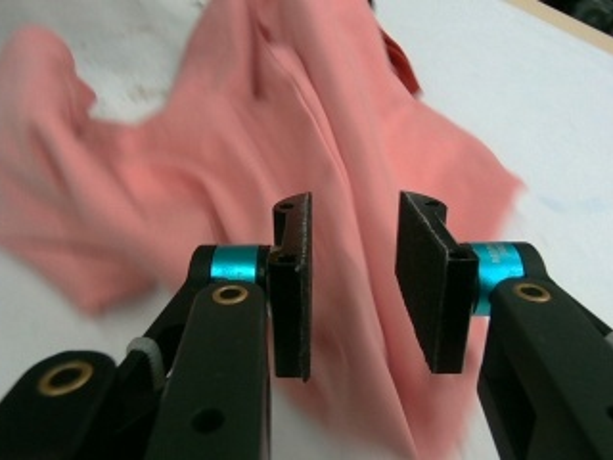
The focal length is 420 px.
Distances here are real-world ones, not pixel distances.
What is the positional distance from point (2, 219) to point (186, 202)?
81mm

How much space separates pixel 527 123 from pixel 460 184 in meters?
0.10

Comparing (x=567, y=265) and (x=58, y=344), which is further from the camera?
(x=567, y=265)

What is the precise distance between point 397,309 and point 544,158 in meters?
0.17

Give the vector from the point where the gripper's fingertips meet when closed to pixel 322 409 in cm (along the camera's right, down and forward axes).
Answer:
(-0.6, 5.1, 2.0)

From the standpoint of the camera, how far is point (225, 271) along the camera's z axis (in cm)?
8.0

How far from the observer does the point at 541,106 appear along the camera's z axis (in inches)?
10.75

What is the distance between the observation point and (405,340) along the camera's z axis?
0.13 metres

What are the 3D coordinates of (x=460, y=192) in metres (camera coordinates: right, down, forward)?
(0.076, -0.018, 0.203)

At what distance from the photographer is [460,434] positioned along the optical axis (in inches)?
5.48

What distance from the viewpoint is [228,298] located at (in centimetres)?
7.3

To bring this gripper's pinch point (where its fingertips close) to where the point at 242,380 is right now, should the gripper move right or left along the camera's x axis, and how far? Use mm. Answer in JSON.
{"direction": "left", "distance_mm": 19}

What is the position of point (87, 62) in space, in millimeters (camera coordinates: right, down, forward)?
(-135, -103, 257)

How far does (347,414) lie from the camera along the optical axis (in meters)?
0.12

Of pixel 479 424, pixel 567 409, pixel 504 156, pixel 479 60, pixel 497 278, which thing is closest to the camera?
pixel 567 409

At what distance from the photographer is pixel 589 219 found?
0.701 feet

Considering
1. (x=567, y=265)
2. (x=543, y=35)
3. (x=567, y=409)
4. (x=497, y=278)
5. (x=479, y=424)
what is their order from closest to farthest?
(x=567, y=409), (x=497, y=278), (x=479, y=424), (x=567, y=265), (x=543, y=35)

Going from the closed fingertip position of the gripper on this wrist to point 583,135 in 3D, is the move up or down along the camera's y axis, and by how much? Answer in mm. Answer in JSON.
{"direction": "up", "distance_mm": 67}

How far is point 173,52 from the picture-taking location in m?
0.27

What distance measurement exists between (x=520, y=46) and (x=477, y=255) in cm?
31.4

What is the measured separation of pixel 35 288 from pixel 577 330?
18.0 centimetres

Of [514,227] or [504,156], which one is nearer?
[514,227]

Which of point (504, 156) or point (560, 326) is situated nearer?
point (560, 326)

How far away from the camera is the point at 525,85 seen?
0.29 meters

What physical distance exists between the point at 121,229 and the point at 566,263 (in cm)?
19.5

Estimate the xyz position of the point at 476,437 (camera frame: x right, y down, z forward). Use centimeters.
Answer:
(5.7, 7.0, 13.9)

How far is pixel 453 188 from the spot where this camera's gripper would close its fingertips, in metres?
0.11
